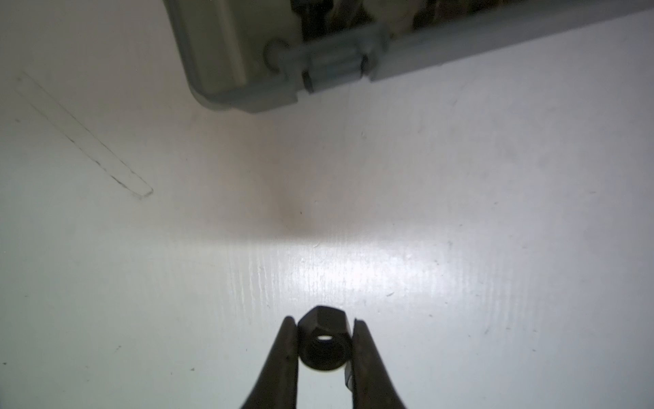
the black nut at x=323, y=327 how wide
Answer in a sentence.
The breadth of the black nut at x=323, y=327 is about 1.9cm.

Find the distance between the black nut at x=323, y=327 and the camera. Answer in a sentence.
The z-distance from the camera to the black nut at x=323, y=327 is 8.3cm.

